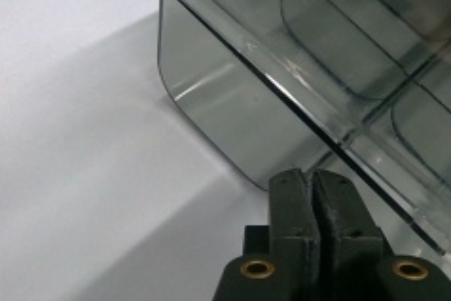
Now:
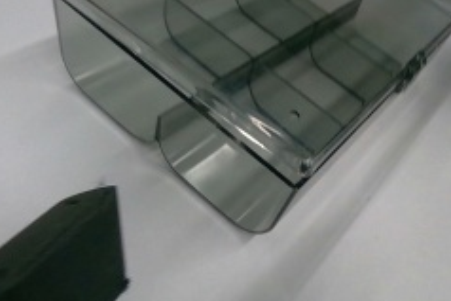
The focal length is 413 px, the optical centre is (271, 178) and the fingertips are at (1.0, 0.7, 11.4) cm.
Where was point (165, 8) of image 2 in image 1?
out of view
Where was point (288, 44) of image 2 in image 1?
[435, 41]
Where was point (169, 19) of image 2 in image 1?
out of view
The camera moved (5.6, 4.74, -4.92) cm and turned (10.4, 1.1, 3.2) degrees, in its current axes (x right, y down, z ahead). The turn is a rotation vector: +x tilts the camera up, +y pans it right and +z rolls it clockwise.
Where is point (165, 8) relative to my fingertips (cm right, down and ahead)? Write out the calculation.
Same point in image 1: out of view, so can't triangulate
Depth ≈ 21.3 cm
Right of the camera = (x - centre x) × depth / focal length = (165 - 271) × 21.3 / 413 = -5.5 cm
Down from the camera = (y - centre y) × depth / focal length = (8 - 178) × 21.3 / 413 = -8.8 cm
From the fingertips = (right, down, depth) - fingertips = (-5.5, -8.8, 21.3) - (1.0, 0.7, 11.4) = (-6.5, -9.5, 9.9) cm
Is that point where the fingertips would close? no
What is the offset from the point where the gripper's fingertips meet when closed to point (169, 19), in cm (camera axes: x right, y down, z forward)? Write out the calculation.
Same point in image 1: out of view, so can't triangulate
Depth ≈ 21.6 cm
Right of the camera = (x - centre x) × depth / focal length = (169 - 271) × 21.6 / 413 = -5.3 cm
Down from the camera = (y - centre y) × depth / focal length = (19 - 178) × 21.6 / 413 = -8.3 cm
From the fingertips = (right, down, depth) - fingertips = (-5.3, -8.3, 21.6) - (1.0, 0.7, 11.4) = (-6.3, -9.0, 10.2) cm
Is that point where the fingertips would close? no
